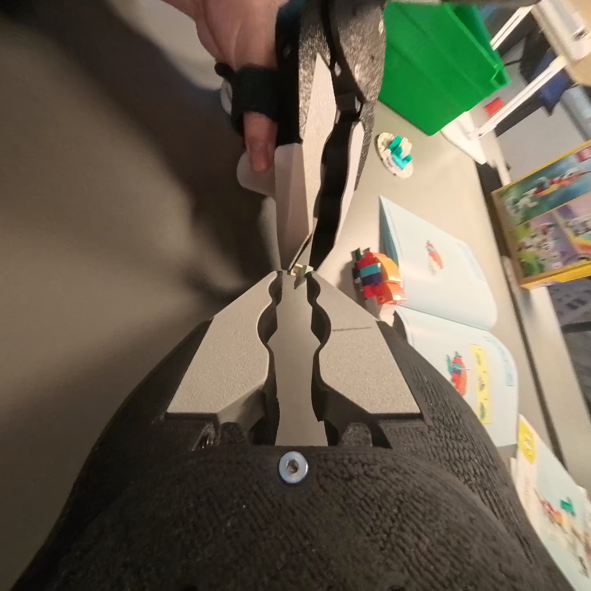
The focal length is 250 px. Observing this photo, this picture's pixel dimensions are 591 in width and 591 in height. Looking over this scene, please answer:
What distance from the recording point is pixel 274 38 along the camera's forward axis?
0.411ft

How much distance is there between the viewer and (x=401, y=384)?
7.1 centimetres

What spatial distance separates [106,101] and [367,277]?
20.8 cm

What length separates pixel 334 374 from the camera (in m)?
0.075

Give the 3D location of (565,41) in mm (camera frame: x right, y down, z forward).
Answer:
(373, -351, 343)

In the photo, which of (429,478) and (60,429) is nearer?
(429,478)

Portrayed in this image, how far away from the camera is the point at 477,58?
294 millimetres

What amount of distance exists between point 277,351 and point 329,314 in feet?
0.230

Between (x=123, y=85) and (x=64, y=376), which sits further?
(x=123, y=85)

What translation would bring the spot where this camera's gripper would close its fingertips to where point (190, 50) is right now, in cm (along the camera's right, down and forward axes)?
(-8.3, -18.1, 4.4)

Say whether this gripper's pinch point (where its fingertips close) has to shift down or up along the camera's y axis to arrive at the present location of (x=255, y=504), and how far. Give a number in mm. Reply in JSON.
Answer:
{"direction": "down", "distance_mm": 52}

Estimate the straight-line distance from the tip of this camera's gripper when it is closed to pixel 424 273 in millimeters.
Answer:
162

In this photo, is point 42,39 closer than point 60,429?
No

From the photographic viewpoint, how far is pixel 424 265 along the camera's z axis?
255 millimetres

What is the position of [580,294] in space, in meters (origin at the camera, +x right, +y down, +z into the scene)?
(1.977, -0.005, 1.717)

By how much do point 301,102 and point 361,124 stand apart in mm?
68

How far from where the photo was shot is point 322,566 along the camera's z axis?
0.127 ft

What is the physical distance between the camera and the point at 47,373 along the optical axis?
10.3cm

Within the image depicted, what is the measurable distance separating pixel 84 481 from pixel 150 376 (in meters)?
0.027

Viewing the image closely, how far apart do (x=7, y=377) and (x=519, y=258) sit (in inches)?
23.44

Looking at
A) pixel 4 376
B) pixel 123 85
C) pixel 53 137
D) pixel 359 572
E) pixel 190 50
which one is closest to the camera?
pixel 359 572

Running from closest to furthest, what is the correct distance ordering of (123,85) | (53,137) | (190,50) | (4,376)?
(4,376) < (53,137) < (123,85) < (190,50)

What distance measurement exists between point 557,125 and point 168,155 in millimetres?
3991

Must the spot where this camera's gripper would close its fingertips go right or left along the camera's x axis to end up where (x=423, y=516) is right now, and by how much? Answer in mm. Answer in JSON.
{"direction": "right", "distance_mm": 23}

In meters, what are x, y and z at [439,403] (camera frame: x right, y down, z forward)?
(0.038, 0.029, 0.066)

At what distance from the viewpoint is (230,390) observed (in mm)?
70

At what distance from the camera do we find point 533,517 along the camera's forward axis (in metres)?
0.234
